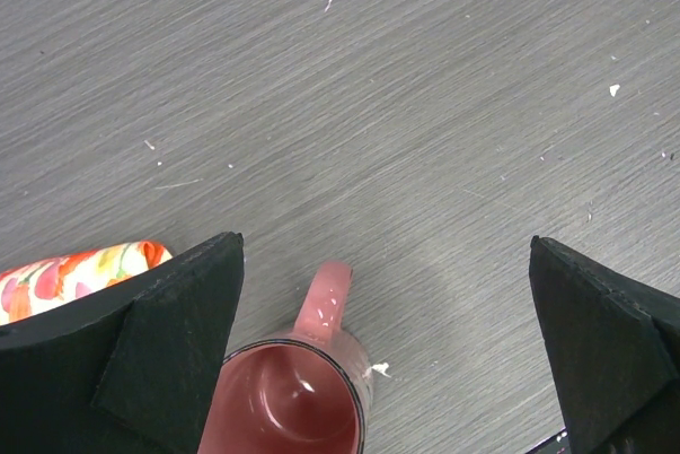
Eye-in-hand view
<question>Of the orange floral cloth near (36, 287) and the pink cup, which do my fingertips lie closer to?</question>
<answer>The pink cup</answer>
